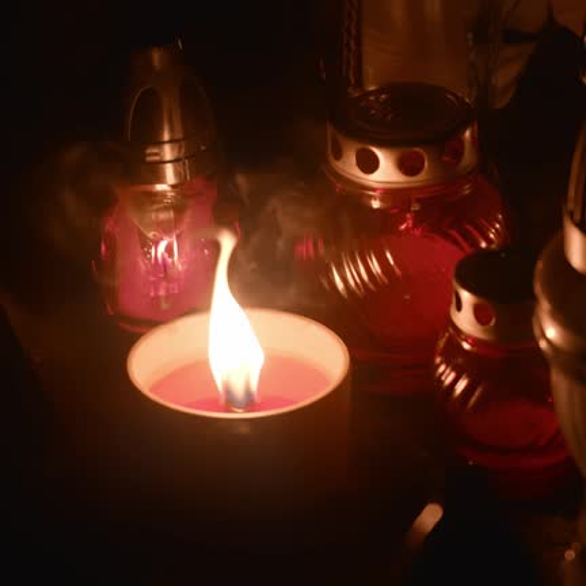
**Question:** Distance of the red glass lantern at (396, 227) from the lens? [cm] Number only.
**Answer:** 78.2

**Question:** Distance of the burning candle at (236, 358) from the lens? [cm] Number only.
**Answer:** 70.8

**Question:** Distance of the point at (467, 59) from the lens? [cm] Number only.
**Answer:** 85.7

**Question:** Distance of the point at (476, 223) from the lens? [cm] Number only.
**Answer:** 78.9

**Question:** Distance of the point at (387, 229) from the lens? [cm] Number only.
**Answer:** 78.1

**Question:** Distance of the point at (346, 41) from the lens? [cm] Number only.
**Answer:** 87.5

